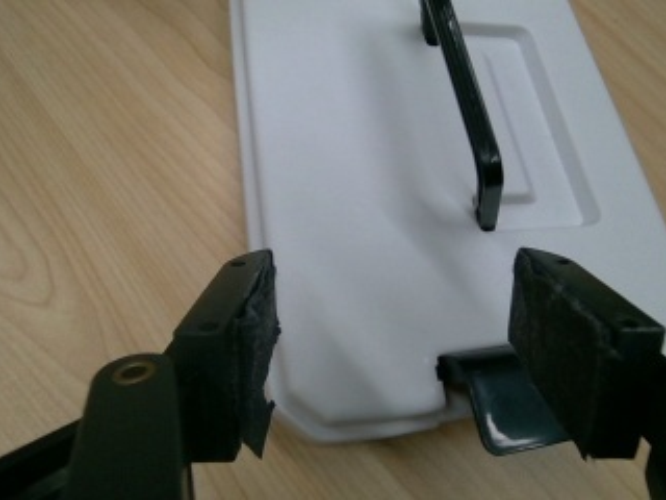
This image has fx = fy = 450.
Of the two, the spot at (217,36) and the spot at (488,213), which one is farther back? The spot at (217,36) is further.
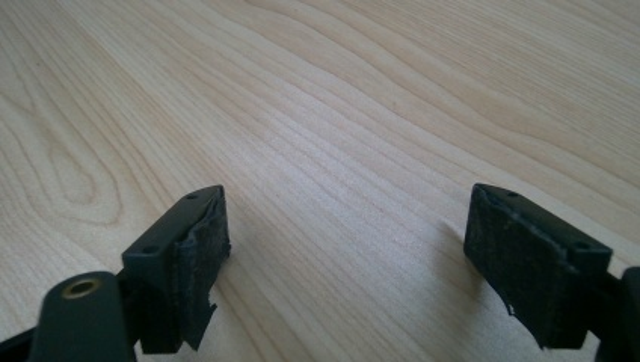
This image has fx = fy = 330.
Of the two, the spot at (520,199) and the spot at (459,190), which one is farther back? The spot at (459,190) is further.
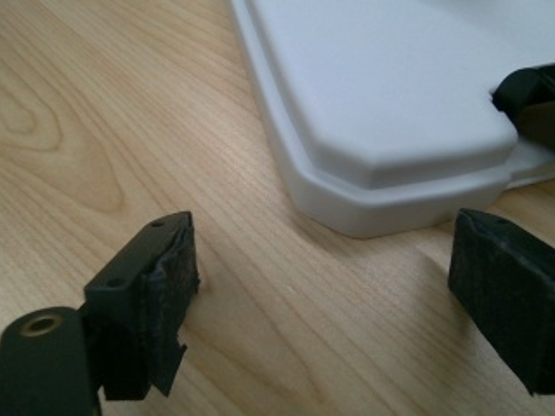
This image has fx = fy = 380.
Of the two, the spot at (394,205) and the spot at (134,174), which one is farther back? The spot at (134,174) is further.
